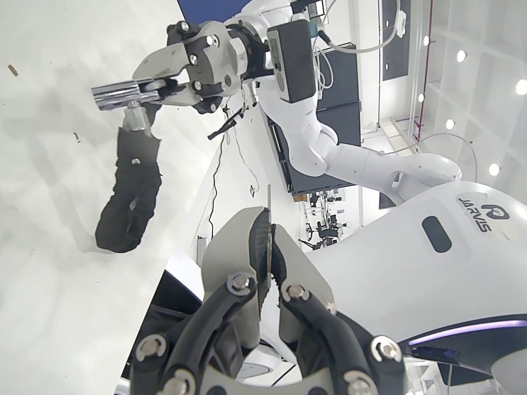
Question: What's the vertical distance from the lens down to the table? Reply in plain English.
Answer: It's 26.5 cm up.

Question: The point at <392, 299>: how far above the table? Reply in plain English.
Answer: It's 33.2 cm up.

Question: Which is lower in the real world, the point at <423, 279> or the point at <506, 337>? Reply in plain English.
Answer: It's the point at <423, 279>.

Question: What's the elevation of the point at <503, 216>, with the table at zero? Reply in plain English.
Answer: It's 49.1 cm up.

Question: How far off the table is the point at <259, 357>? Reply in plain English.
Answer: Its height is 8.6 cm.

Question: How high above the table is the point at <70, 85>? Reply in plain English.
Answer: It's 0.0 cm up.

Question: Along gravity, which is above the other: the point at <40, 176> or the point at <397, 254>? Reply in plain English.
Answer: The point at <397, 254> is higher.

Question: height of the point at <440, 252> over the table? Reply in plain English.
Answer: Its height is 40.4 cm.

